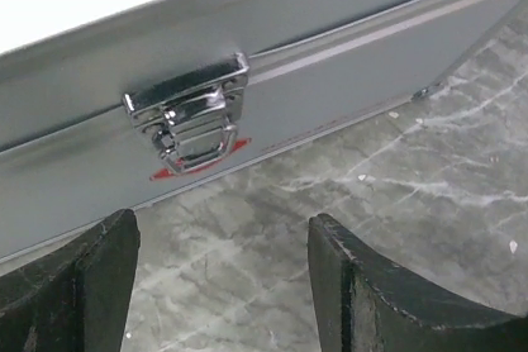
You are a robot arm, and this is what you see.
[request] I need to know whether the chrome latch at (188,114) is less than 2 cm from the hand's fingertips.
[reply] nope
